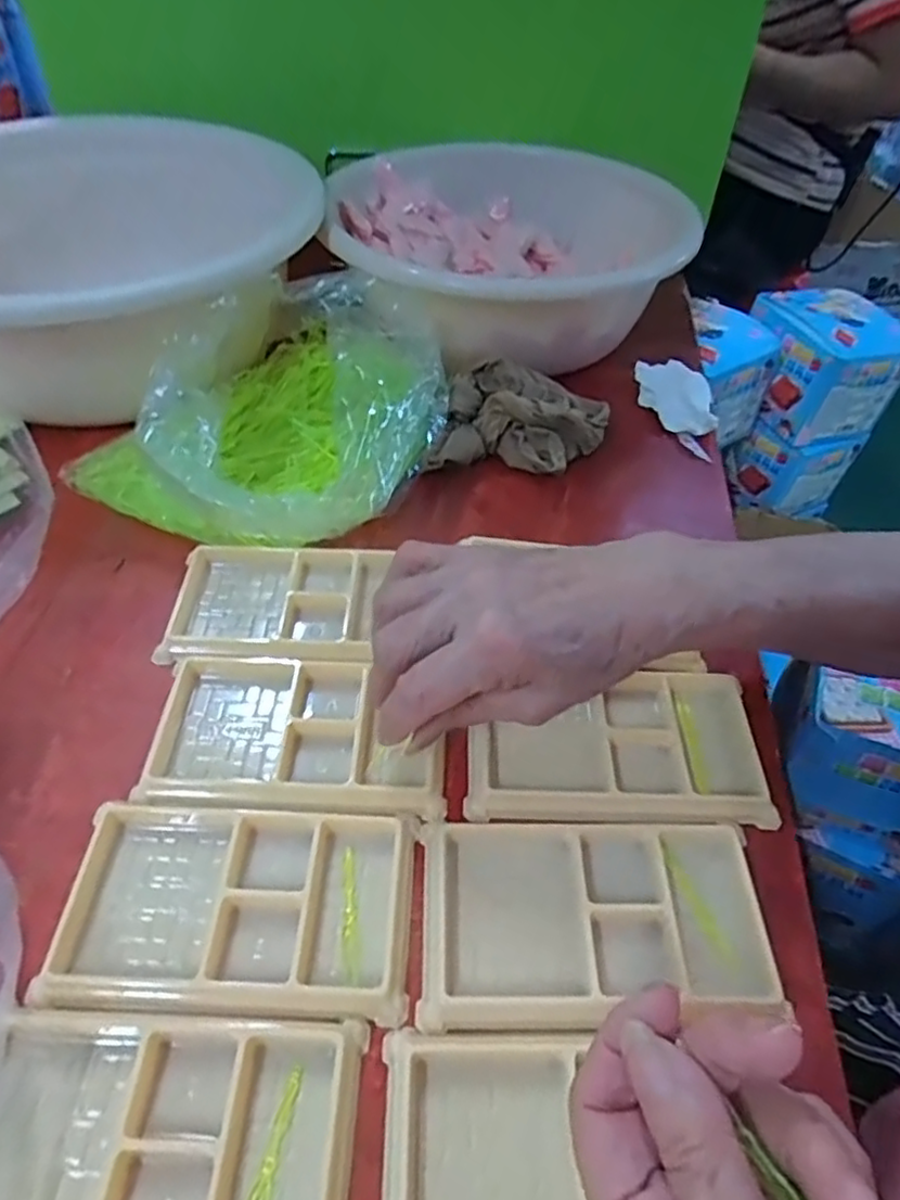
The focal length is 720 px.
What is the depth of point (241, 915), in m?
0.283
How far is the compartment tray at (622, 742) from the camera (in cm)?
34.0
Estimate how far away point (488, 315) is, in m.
0.521
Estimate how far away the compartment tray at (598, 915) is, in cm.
28.7
